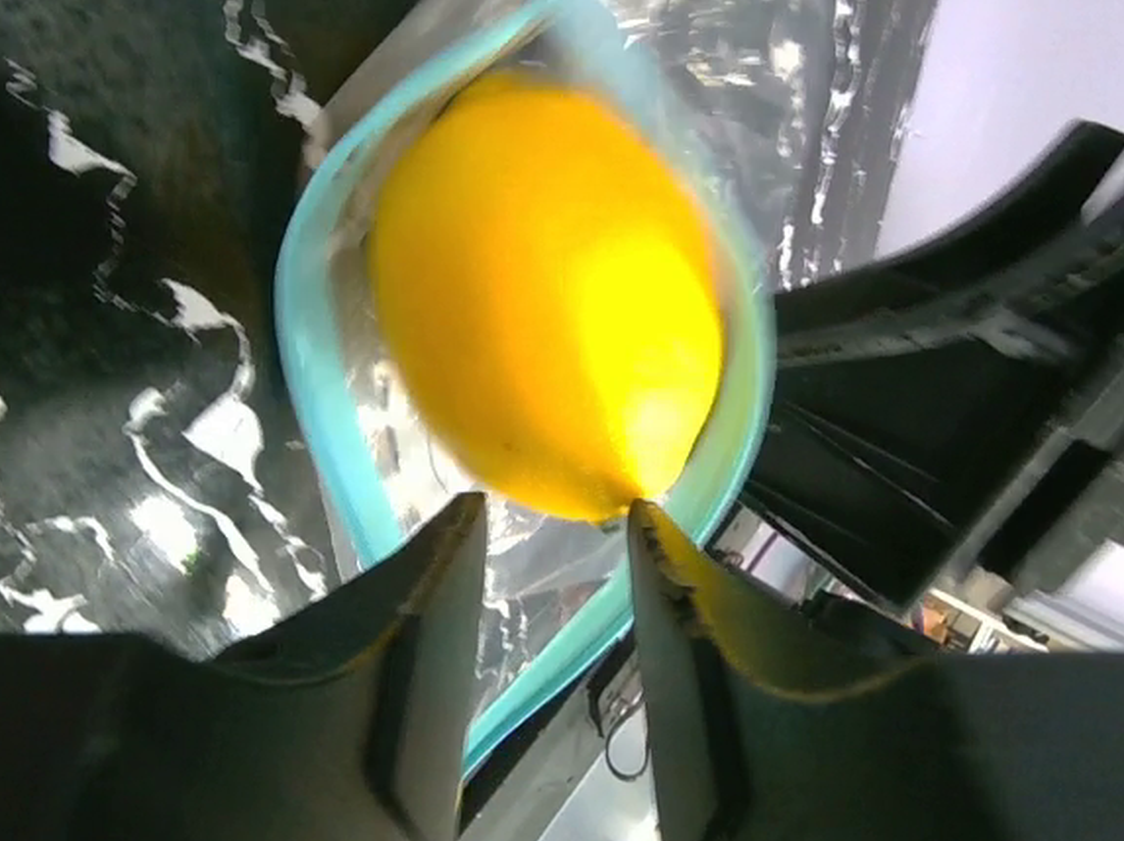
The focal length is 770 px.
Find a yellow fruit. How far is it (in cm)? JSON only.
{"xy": [548, 306], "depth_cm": 13.0}
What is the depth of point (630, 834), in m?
0.743
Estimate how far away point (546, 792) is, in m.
0.446
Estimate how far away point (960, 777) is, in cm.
3.2
